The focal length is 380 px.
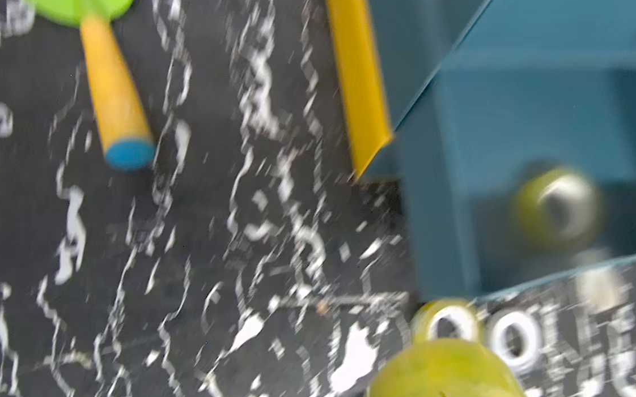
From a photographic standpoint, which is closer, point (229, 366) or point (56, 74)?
point (229, 366)

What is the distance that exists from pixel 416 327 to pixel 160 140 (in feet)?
0.700

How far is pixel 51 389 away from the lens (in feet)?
0.771

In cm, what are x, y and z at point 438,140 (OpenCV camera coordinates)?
(5.4, -2.4, 16.4)

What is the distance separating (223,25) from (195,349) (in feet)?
0.715

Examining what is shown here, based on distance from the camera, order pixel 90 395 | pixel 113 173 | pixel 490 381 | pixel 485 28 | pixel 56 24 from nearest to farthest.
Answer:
1. pixel 490 381
2. pixel 485 28
3. pixel 90 395
4. pixel 113 173
5. pixel 56 24

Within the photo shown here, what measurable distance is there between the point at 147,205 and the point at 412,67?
0.617ft

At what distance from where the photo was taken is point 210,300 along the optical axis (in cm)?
25.7

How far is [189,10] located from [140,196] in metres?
0.136

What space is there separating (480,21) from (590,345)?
0.952 ft

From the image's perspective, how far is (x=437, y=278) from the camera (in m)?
0.175

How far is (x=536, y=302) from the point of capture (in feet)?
0.935

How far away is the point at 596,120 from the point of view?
0.240m

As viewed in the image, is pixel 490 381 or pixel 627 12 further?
pixel 627 12

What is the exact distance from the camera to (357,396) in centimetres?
25.1

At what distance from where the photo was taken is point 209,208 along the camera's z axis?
27.3 centimetres

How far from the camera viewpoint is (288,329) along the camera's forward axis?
257 millimetres

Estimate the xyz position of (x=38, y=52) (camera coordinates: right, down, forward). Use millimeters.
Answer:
(-175, -87, 286)

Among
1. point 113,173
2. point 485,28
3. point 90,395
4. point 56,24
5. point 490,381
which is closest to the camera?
point 490,381

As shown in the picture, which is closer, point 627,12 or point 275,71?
point 627,12

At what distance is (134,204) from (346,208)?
13.7 cm

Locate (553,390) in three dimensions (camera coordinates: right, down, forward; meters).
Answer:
(0.187, 0.143, 0.268)

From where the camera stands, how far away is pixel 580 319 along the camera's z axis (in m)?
0.287
